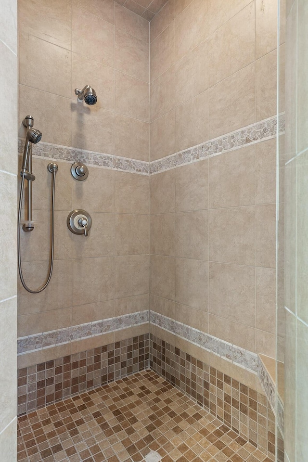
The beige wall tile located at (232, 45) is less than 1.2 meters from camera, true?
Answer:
No.
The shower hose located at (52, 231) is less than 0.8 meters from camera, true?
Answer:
No.
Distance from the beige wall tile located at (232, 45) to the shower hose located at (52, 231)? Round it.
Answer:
1.4 meters.
